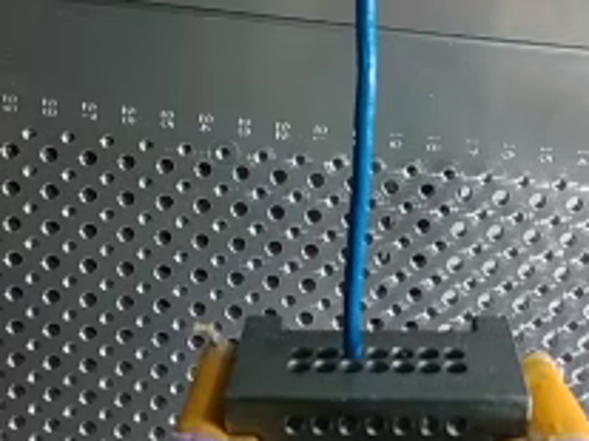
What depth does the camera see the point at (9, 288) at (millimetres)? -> The point at (9, 288) sits 487 mm from the camera.
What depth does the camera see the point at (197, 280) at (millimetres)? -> The point at (197, 280) sits 480 mm from the camera.
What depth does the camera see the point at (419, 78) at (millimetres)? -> The point at (419, 78) sits 438 mm from the camera.
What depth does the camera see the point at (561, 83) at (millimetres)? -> The point at (561, 83) sits 433 mm from the camera.
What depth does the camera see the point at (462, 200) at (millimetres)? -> The point at (462, 200) sits 454 mm from the camera.
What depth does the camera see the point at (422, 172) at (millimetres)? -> The point at (422, 172) sits 451 mm from the camera.
